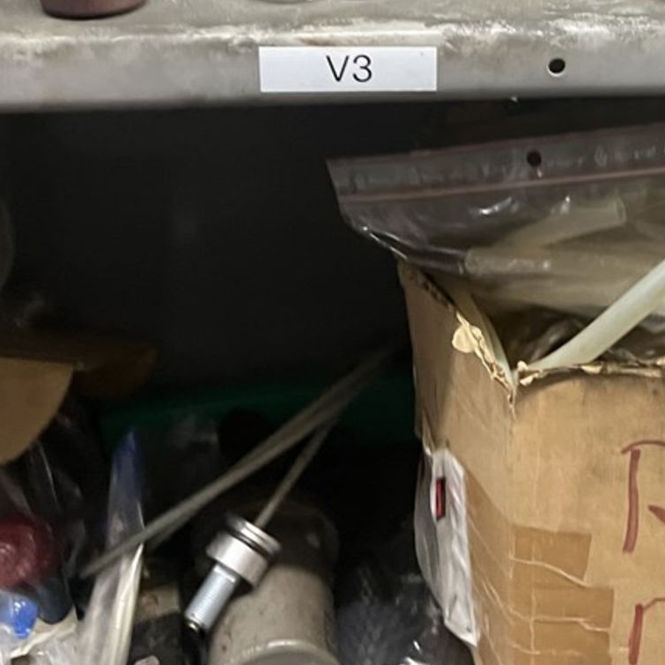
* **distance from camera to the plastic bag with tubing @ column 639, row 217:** 35.7 in
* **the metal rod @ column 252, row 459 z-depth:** 40.6 in
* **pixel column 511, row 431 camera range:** 32.7 in
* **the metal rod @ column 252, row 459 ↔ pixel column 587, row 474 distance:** 10.4 in
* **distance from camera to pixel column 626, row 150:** 35.1 in
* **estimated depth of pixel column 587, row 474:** 33.2 in
